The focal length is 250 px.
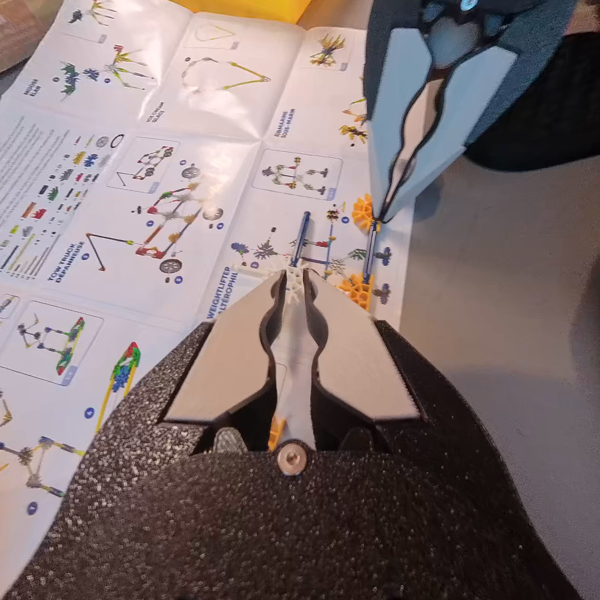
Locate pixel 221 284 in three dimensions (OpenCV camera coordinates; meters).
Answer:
(-0.061, -0.012, 0.196)

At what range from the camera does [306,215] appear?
20.2cm

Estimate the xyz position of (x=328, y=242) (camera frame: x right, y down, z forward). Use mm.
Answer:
(23, -46, 201)

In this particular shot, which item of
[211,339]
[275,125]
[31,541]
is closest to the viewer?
[211,339]

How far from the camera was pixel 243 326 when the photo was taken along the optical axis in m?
0.09

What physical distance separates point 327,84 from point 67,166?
0.909 feet

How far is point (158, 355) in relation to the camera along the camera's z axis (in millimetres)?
180

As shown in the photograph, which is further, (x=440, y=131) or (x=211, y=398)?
(x=440, y=131)

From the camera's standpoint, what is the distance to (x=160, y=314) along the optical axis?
191 mm

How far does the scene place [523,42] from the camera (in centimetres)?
12.1

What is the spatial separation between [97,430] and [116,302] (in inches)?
3.54

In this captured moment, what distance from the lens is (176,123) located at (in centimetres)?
26.0

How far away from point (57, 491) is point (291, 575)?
0.20 metres

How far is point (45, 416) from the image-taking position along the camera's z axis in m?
0.17

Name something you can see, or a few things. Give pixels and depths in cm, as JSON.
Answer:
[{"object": "grey tabletop", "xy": [487, 292], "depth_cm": 17.7}, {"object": "white snowflake connector", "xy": [293, 285], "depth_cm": 18.6}, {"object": "instruction sheet", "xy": [194, 113], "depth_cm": 26.3}]

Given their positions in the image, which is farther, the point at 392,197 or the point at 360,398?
the point at 392,197

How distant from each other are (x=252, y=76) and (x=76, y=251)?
25.2 cm

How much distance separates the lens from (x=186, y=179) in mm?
235
